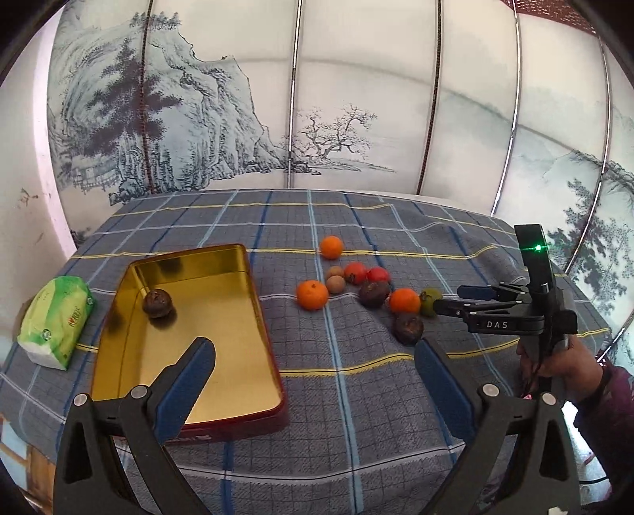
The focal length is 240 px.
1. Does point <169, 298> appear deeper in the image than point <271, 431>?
Yes.
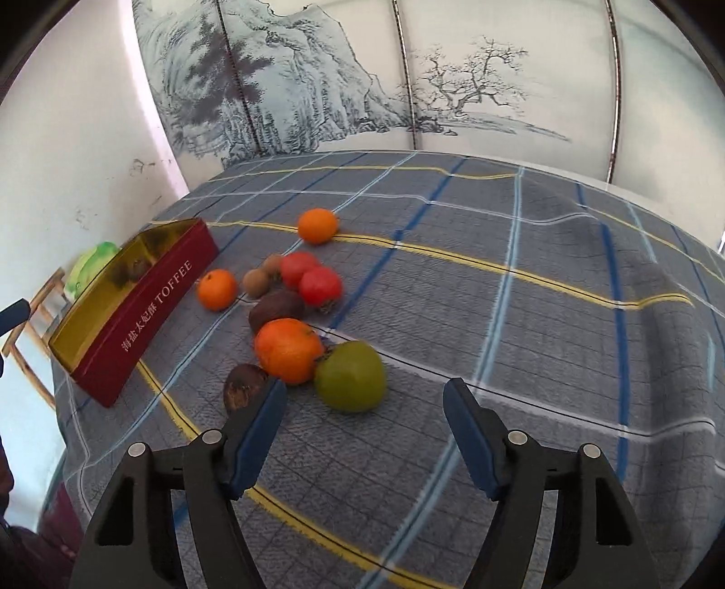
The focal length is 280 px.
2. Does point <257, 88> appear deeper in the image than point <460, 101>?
Yes.
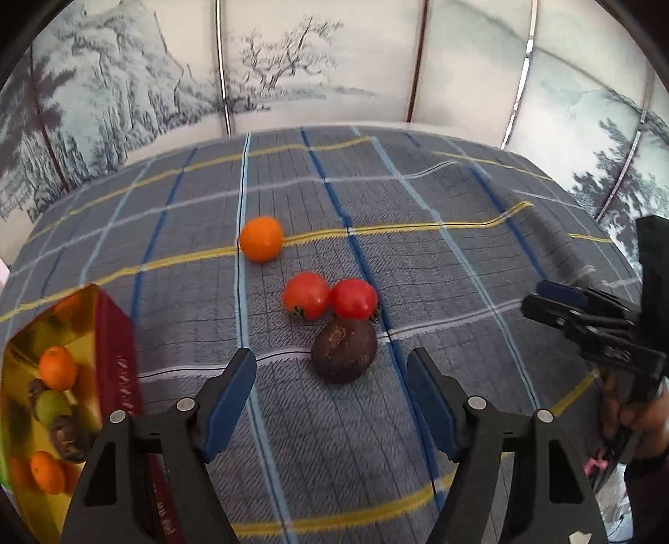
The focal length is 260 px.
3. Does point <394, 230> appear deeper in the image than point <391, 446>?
Yes.
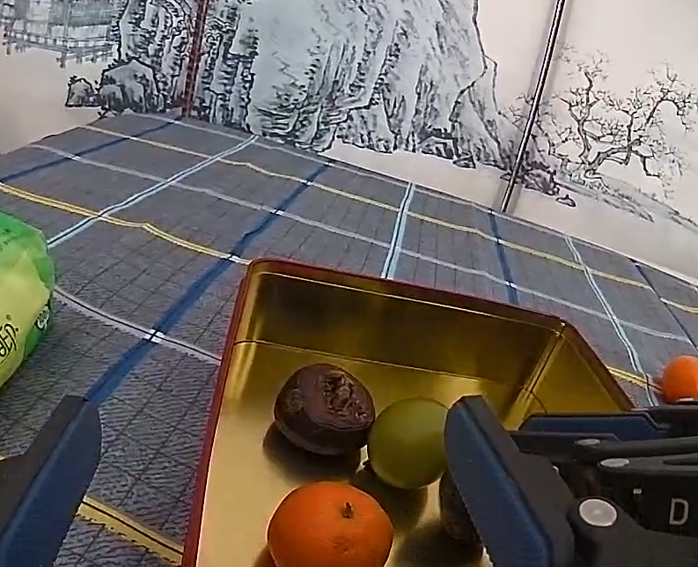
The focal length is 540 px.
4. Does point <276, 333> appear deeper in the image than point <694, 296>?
No.
